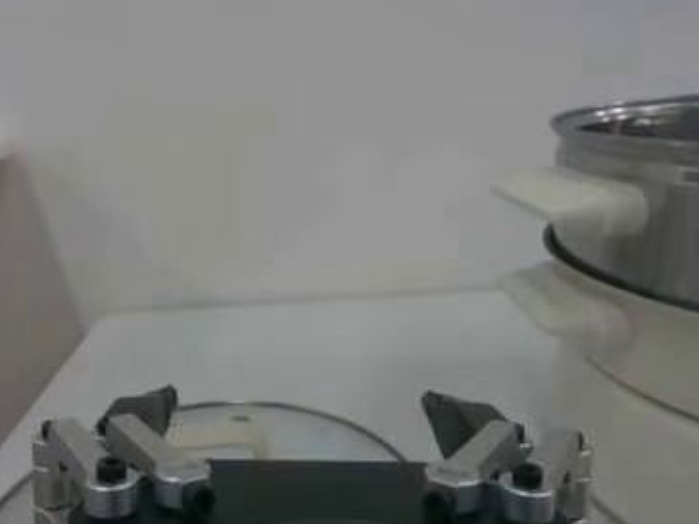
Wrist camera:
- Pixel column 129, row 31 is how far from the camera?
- Around 24.7 inches.
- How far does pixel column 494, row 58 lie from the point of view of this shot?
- Around 26.1 inches.
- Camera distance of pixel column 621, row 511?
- Around 14.4 inches.
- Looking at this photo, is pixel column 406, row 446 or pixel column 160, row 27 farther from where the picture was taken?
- Pixel column 160, row 27.
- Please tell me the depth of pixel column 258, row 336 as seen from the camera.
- Around 25.3 inches.
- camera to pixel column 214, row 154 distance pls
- Around 26.4 inches.
